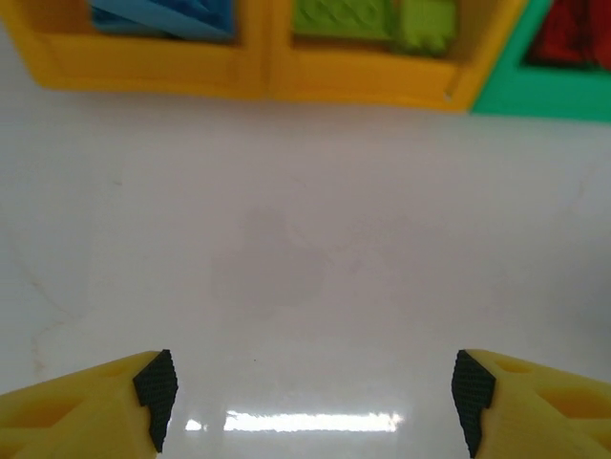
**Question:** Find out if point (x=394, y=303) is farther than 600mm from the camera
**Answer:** no

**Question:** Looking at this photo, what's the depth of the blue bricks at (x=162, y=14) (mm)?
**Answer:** approximately 173mm

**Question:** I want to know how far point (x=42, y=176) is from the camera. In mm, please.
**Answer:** approximately 222mm

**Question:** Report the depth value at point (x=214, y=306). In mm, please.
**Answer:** approximately 236mm

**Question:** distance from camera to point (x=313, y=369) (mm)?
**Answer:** approximately 244mm

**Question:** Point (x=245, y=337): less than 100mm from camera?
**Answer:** no

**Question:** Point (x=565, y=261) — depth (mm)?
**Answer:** approximately 264mm

